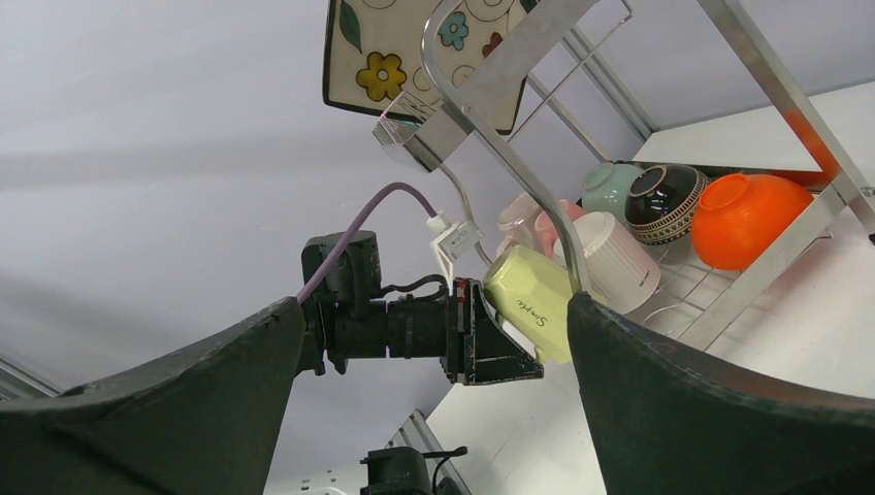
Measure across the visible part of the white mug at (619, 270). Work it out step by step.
True span ≈ 11.8 cm
Edge pixels: (574, 221), (646, 299)
Span in the image = sqrt((646 - 574)^2 + (299 - 221)^2) = 106 px
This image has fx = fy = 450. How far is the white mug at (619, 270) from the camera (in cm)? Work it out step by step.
Distance from the camera = focal length * true span / span in the image = 450 * 11.8 / 106 = 50.1 cm
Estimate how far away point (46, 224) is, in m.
0.639
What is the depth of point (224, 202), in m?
0.705
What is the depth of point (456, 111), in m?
0.315
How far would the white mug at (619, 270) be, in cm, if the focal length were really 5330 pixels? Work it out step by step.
Distance from the camera = focal length * true span / span in the image = 5330 * 11.8 / 106 = 593.3 cm
